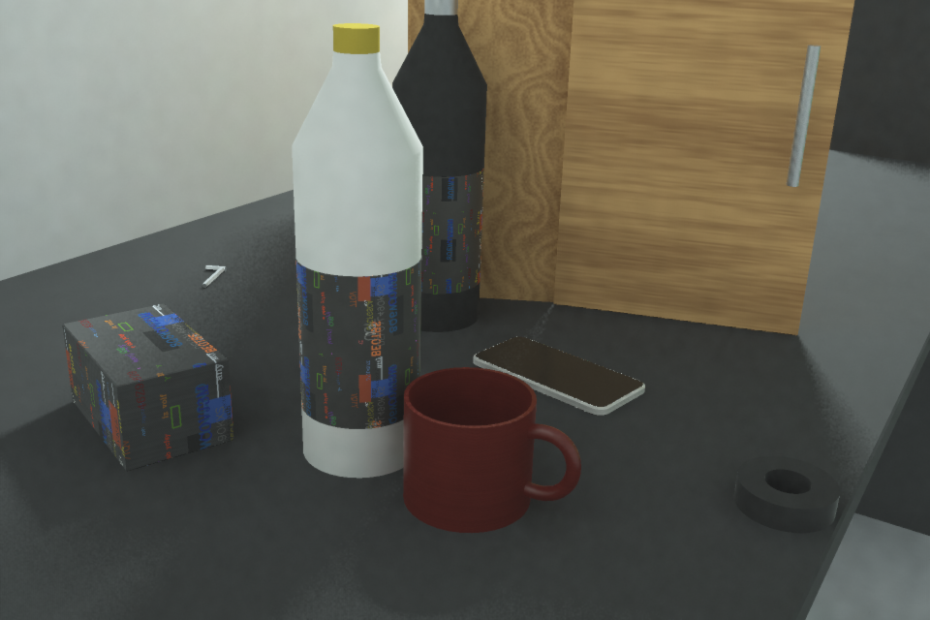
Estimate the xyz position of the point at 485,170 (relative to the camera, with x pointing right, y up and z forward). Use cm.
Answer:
(2.1, 14.2, 99.8)

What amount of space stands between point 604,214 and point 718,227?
112 mm

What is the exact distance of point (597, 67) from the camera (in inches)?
36.78

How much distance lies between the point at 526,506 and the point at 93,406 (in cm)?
34.0

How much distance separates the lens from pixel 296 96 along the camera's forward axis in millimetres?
1391

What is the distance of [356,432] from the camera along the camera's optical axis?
697 millimetres

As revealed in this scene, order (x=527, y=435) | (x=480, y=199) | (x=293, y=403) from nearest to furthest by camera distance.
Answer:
(x=527, y=435)
(x=293, y=403)
(x=480, y=199)

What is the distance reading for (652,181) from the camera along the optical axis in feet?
3.14

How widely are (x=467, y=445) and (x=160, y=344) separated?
0.27 m

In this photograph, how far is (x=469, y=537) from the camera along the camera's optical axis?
648 millimetres

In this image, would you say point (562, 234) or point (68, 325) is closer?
point (68, 325)

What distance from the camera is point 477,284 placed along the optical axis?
97.2 centimetres

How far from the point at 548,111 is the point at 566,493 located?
45.0 cm

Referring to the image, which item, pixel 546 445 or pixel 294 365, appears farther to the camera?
pixel 294 365

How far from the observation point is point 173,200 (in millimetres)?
1239

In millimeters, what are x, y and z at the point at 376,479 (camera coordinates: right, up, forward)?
(-64, -122, 711)

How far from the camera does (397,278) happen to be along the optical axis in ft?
2.18
